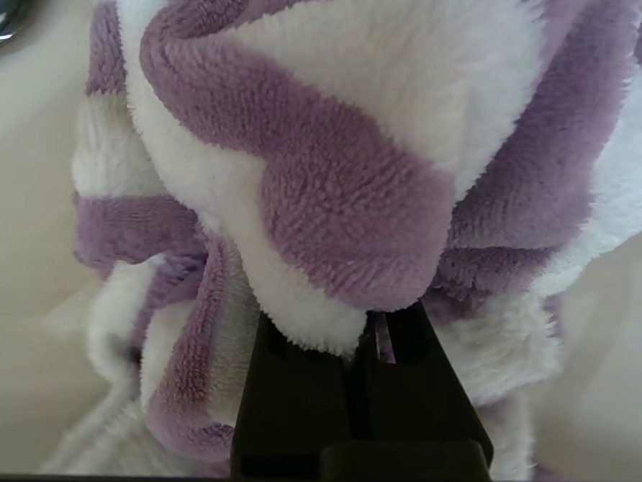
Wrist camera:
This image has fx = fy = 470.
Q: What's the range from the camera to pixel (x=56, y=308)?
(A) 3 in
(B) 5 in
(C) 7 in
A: C
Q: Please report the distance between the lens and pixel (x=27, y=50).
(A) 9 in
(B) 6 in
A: B
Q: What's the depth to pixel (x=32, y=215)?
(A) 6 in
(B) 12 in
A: A
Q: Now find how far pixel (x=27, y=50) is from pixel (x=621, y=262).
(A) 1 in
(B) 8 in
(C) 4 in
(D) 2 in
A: B
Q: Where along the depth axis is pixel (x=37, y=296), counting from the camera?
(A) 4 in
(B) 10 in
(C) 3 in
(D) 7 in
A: D
